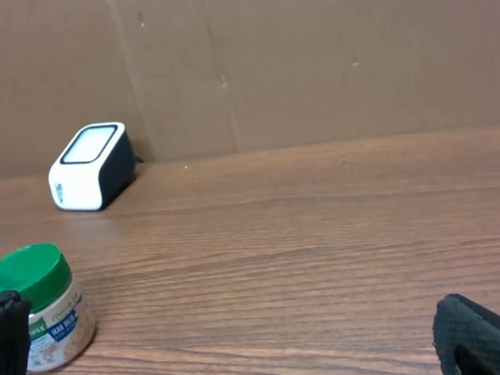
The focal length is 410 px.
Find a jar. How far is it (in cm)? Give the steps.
Position in the image: (33, 271)
Endpoints: (9, 255), (67, 360)
Size in pixels = sqrt((67 - 9)^2 + (360 - 255)^2) = 120 px
Physical size: about 9.9 cm
Depth = focal length * physical size / size in pixels = 410 * 9.9 / 120 = 33.8 cm
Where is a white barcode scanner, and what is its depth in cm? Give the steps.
Position in the image: (90, 174)
Endpoints: (56, 204), (126, 134)
Size in pixels = sqrt((126 - 56)^2 + (204 - 134)^2) = 99 px
Physical size: about 14.1 cm
Depth = focal length * physical size / size in pixels = 410 * 14.1 / 99 = 58.4 cm
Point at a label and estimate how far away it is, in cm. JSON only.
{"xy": [60, 324], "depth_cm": 31.7}
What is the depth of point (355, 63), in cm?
56.9
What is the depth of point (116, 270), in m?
0.436
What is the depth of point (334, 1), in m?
0.538
